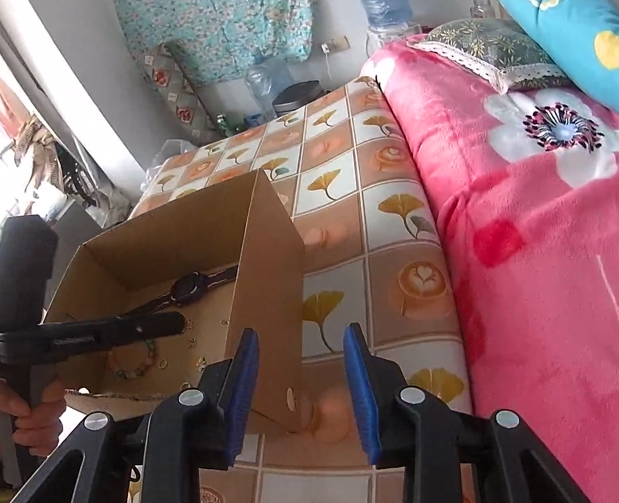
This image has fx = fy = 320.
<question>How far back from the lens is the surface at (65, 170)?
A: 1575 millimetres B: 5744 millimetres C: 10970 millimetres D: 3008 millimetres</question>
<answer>A: 1575 millimetres</answer>
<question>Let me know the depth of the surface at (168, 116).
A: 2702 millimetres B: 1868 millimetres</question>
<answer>B: 1868 millimetres</answer>
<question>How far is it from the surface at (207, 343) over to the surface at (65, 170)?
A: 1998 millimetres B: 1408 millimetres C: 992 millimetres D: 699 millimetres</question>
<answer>A: 1998 millimetres</answer>
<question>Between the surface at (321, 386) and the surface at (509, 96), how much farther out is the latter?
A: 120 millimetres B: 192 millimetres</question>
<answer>A: 120 millimetres</answer>
